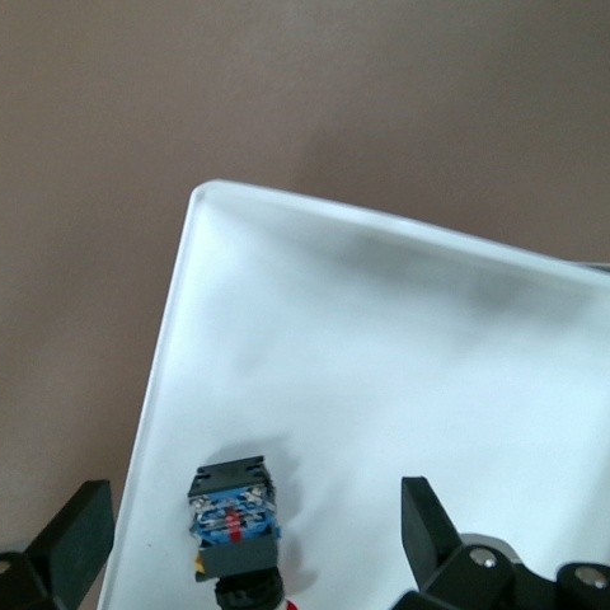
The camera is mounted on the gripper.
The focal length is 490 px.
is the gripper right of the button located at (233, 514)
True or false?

True.

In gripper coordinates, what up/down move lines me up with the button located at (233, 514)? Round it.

0.04 meters down.

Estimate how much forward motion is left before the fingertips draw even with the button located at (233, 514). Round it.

Roughly 0.06 meters.

